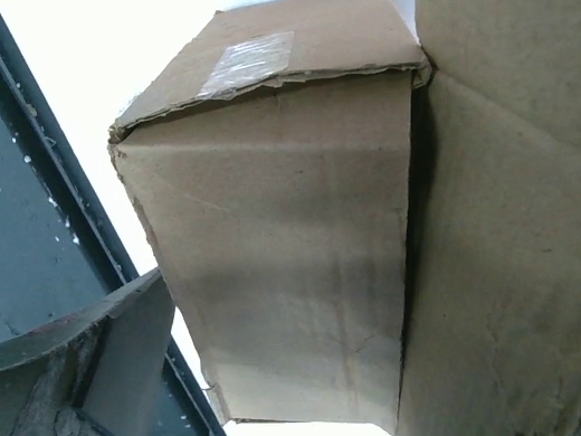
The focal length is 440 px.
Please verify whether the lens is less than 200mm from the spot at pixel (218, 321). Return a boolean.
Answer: True
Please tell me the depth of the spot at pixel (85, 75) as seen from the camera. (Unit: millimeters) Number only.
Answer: 182
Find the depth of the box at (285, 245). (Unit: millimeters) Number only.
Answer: 95
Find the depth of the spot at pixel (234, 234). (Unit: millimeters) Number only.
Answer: 95
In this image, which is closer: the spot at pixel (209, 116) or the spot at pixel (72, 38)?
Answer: spot at pixel (209, 116)
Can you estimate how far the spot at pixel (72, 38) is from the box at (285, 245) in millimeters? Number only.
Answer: 141
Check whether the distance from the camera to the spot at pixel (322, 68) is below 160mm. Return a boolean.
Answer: True
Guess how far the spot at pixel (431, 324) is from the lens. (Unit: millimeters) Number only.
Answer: 96
